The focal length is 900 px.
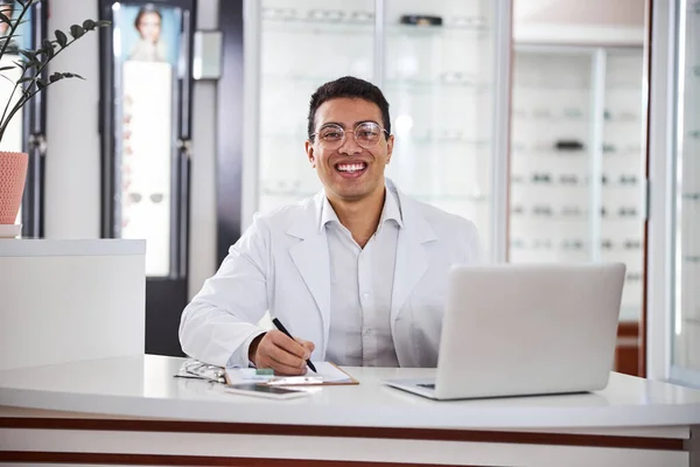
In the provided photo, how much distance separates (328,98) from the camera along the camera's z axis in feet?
8.22

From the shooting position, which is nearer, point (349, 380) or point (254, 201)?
point (349, 380)

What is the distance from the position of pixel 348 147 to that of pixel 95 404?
109 cm

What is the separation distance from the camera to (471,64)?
5.03m

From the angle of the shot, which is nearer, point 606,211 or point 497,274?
point 497,274

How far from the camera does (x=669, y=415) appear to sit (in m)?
1.61

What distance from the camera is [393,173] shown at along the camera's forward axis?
4977mm

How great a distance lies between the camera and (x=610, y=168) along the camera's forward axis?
655cm

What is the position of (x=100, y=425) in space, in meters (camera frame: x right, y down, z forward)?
(-0.46, 0.35, 1.66)

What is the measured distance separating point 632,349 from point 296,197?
8.87 feet

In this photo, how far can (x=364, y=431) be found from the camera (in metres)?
1.61

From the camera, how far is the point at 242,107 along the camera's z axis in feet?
15.1

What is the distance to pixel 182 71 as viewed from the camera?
4539mm

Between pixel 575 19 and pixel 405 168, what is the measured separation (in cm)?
223

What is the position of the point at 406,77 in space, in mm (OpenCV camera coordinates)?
(312, -857, 4941)

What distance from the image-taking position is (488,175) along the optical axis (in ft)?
16.1

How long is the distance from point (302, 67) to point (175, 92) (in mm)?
729

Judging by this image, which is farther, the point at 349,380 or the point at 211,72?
the point at 211,72

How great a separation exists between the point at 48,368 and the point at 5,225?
0.40 metres

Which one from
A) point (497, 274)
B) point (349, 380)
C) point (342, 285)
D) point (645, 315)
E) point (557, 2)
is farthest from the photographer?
point (557, 2)

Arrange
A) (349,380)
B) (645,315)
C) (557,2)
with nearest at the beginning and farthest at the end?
(349,380) → (645,315) → (557,2)

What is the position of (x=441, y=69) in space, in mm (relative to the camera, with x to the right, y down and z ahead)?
(512, -917, 5020)

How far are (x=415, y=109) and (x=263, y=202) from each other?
0.99 metres
